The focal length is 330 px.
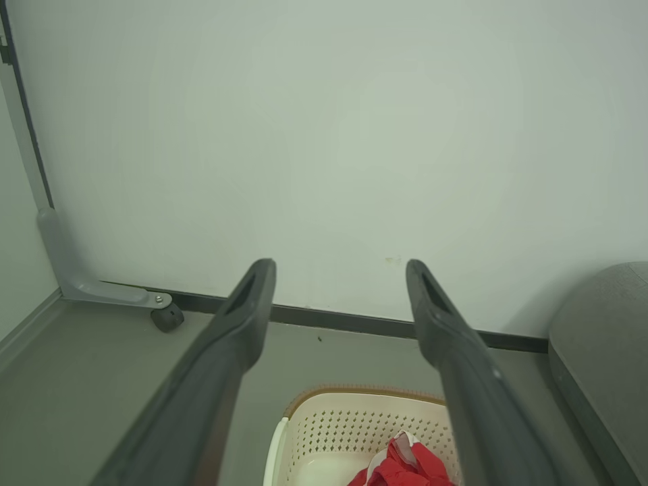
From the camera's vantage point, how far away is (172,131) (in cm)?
53.1

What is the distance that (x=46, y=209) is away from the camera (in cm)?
55.6

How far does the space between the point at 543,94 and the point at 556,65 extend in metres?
0.040

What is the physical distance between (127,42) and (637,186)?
0.849 m

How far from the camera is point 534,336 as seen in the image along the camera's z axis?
724mm

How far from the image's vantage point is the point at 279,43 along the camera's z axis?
466mm

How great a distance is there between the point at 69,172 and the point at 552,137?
2.650ft

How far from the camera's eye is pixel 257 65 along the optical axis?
1.575 feet

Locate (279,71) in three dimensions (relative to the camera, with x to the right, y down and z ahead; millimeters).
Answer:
(-63, -248, 483)

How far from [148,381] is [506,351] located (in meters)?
0.758

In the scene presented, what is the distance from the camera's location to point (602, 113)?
48.0 cm

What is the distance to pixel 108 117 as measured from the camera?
1.720 ft

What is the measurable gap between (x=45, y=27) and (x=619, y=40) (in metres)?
0.817

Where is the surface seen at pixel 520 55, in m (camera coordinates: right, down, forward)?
(0.280, -0.268, 0.453)

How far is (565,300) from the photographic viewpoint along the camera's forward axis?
665 millimetres

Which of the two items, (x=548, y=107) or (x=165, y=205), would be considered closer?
(x=548, y=107)

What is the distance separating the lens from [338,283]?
668 mm

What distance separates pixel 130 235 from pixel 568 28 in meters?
0.786

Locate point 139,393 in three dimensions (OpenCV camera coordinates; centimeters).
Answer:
(-30.9, 25.3, 54.0)

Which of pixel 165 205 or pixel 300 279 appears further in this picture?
pixel 300 279
